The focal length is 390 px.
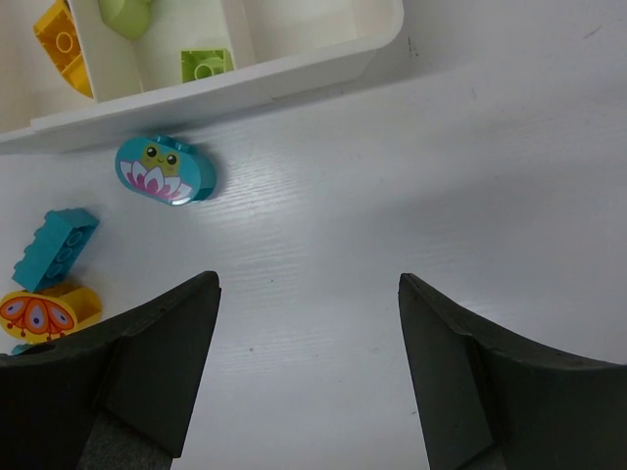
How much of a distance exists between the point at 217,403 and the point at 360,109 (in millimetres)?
264

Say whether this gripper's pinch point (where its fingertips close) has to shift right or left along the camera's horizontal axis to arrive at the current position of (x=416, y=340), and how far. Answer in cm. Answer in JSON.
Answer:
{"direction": "right", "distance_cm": 3.6}

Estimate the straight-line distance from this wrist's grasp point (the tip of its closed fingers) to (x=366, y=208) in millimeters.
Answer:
148

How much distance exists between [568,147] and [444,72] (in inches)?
4.07

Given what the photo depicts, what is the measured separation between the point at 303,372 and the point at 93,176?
0.227 m

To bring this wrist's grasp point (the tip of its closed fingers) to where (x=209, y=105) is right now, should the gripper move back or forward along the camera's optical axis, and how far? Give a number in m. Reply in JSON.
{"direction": "forward", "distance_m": 0.088}

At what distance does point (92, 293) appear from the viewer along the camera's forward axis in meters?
0.311

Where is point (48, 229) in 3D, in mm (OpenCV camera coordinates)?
(-198, -2, 276)

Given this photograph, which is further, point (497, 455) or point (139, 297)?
point (139, 297)

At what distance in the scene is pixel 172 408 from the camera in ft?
0.348

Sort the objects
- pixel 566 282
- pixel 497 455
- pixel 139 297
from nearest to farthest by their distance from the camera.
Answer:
pixel 497 455 < pixel 566 282 < pixel 139 297

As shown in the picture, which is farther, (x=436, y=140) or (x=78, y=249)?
(x=78, y=249)

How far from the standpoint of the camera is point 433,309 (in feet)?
0.340

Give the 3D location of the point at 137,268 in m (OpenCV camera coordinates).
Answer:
(-0.148, 0.029, 0.307)

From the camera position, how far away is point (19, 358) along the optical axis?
65 millimetres

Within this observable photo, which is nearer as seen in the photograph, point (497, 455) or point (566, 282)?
point (497, 455)

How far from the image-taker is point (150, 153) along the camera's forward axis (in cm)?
26.2

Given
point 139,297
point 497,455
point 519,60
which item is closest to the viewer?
point 497,455

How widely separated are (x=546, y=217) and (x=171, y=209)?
0.924 feet

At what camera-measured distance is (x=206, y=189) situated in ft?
0.914

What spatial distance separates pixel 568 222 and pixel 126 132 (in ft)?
1.061

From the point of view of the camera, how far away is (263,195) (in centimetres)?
29.1

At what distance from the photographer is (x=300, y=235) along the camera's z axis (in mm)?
294

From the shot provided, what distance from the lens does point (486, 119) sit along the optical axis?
0.893ft

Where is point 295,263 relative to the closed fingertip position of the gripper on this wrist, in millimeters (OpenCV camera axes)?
(-15, 5, 149)

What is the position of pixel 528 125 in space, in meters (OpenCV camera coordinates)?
(0.147, -0.076, 0.271)

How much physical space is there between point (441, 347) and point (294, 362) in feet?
0.765
